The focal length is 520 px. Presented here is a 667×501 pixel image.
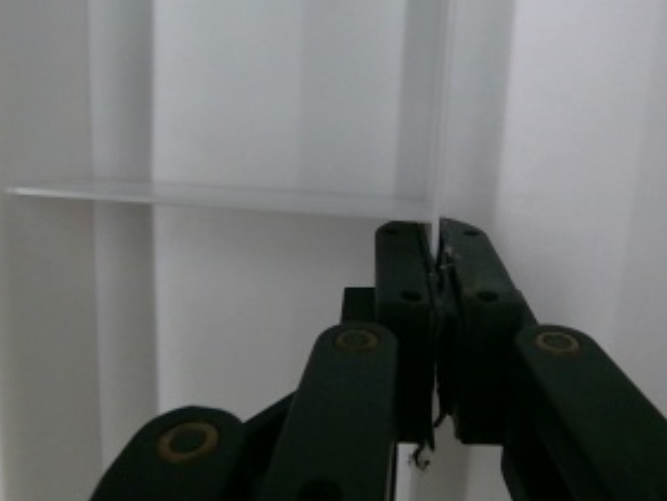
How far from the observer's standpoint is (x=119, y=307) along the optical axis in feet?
0.415

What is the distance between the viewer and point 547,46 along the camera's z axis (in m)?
0.100

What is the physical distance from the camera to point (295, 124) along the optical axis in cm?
11.4

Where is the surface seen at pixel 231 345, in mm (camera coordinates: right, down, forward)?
(-23, 22, 123)

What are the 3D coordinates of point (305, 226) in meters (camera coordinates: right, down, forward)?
(-0.006, -0.005, 0.117)

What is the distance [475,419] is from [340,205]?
0.055 metres

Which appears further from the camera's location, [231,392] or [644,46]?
[231,392]

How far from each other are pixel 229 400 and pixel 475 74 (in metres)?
0.093

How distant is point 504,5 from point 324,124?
0.146 ft

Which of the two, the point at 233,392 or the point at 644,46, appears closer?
the point at 644,46

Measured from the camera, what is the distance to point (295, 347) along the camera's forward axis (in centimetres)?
12.2

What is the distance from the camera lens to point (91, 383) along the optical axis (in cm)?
12.8

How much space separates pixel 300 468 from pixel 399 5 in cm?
9.1

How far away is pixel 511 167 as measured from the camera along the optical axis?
0.348 ft

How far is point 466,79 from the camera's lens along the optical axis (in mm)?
104

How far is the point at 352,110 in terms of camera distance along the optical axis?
11.1 cm

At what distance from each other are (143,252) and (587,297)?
3.97 inches

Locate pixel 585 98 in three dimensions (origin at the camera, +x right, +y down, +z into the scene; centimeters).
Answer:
(5.2, -3.1, 10.1)

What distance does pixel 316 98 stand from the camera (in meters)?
0.112

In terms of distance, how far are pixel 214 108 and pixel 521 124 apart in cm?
6.7

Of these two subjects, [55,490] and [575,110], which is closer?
[575,110]
